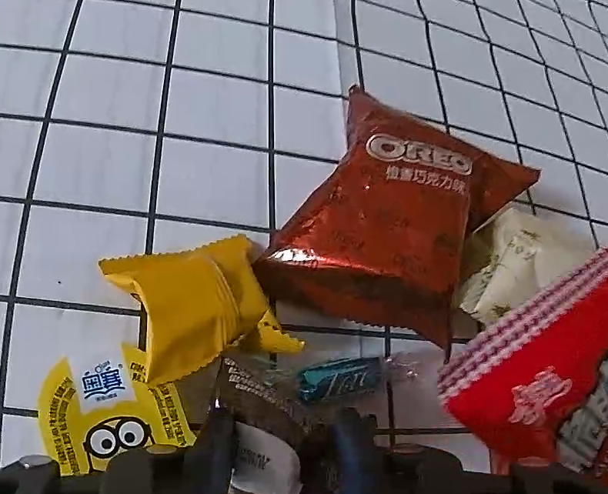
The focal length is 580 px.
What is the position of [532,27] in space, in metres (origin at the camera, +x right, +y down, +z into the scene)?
(0.162, -0.158, 0.368)

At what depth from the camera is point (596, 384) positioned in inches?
6.15

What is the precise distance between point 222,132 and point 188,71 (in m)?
0.035

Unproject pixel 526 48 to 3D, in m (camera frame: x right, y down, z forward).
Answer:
(0.149, -0.135, 0.352)

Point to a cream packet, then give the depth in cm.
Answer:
(512,265), 20.4 cm

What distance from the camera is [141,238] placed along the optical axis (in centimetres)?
20.6

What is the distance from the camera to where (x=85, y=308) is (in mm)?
188

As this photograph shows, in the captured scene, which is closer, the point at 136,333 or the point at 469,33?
the point at 136,333

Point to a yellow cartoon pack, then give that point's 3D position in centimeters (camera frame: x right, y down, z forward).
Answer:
(105, 418), at (-6.2, 5.3, 16.7)

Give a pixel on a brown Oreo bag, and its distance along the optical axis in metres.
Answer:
(389, 227), 0.200 metres

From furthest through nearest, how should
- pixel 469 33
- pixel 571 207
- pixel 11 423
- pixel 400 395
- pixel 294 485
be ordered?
pixel 469 33
pixel 571 207
pixel 400 395
pixel 11 423
pixel 294 485

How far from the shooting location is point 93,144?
0.703 feet

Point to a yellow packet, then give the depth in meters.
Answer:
[197, 302], 0.179 meters

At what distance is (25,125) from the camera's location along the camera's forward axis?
0.207 m

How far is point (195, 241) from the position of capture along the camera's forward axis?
213mm

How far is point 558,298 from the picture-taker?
0.545 feet

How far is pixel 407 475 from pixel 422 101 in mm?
229

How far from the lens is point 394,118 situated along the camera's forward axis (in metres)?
0.221

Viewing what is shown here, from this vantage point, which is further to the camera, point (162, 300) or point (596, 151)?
point (596, 151)

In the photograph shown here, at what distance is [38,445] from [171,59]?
0.558ft

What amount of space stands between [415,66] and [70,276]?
0.209 m

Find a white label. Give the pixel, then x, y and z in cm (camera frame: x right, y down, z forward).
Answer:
[266,466], at (-0.9, 5.3, 13.3)

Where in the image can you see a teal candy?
(339, 377)
